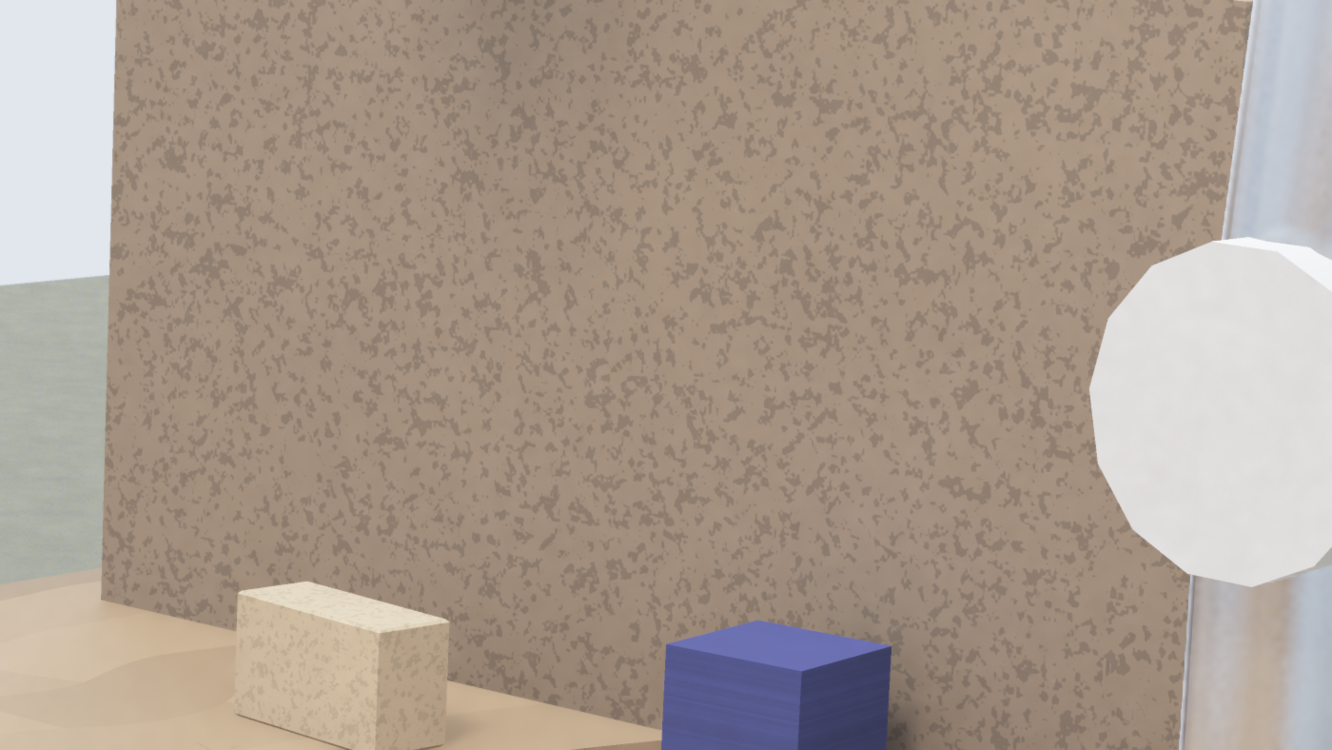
2 metres — is pixel <183, 379> closer than that to the camera? Answer yes or no.

Yes.

Would you say pixel <480, 213> sits under 2 metres away from the camera? Answer yes or no.

Yes.

Estimate the true distance between pixel <1166, 34> and pixel <558, 638>.

0.27 metres.

Would the box at <341, 667> be more than 2 metres from the camera in this shot? Answer yes or no.

No.

Depth to pixel <486, 638>, please.

1.26 metres.

